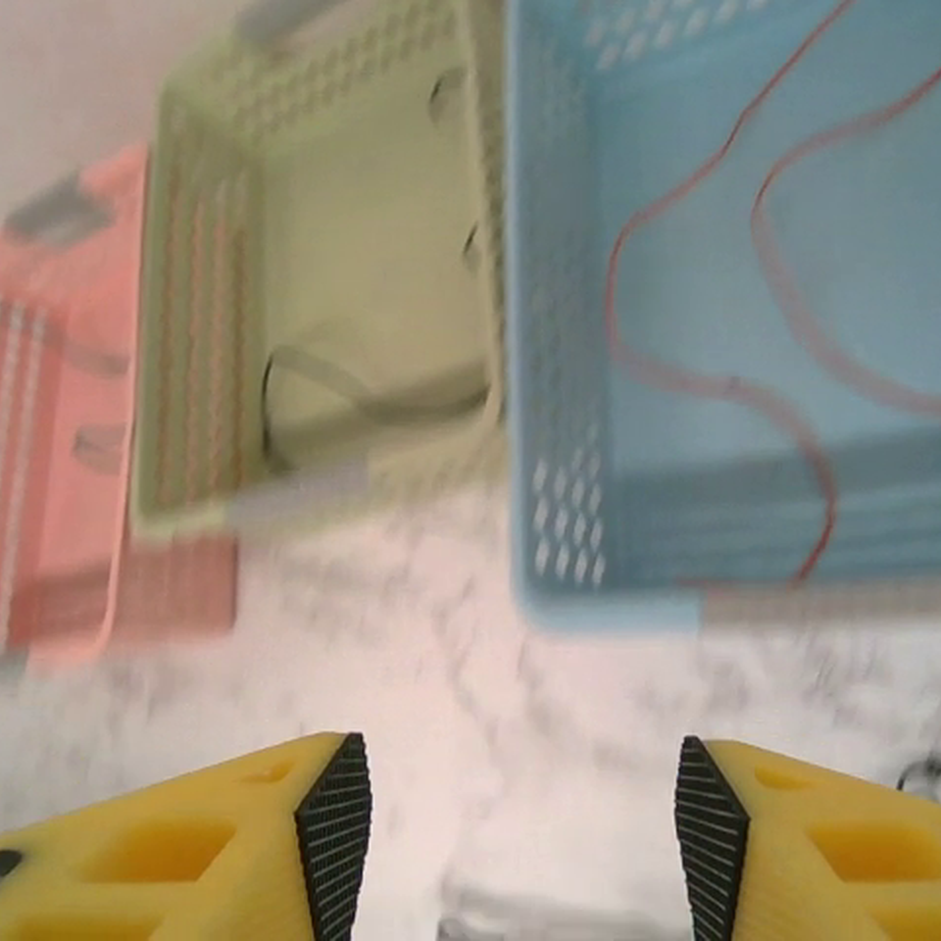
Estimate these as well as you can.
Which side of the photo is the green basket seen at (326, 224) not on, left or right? right
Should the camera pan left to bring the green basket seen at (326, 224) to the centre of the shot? yes
